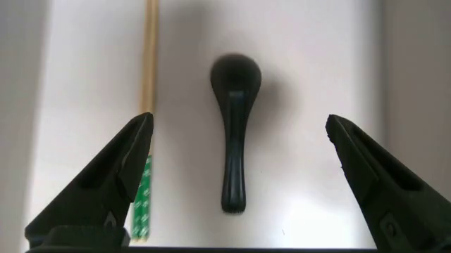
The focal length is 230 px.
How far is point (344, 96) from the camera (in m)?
0.21
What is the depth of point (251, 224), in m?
0.20
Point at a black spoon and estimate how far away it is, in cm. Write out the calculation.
Pixel: (236, 140)
Edge pixels: (235, 54), (235, 213)
Apparent size = 213 - 54 = 159 px
Real size ≈ 13.9 cm
Depth = focal length · real size / apparent size = 230 · 13.9 / 159 = 20.1 cm
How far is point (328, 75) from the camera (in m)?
0.21
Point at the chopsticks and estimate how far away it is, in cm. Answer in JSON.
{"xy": [149, 77], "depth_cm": 21.1}
